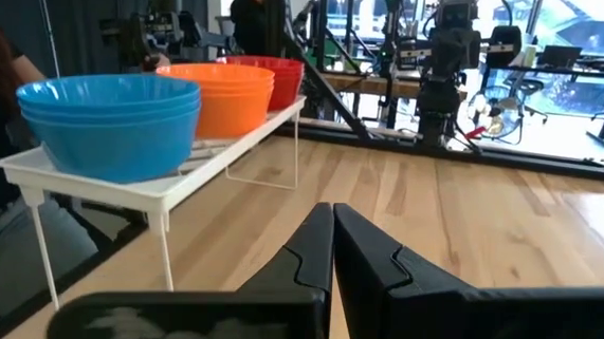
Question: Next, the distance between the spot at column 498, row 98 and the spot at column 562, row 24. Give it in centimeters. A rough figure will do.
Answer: 118 centimetres

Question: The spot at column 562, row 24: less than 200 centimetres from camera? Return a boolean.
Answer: False

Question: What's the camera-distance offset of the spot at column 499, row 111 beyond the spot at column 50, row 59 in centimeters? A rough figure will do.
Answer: 137 centimetres

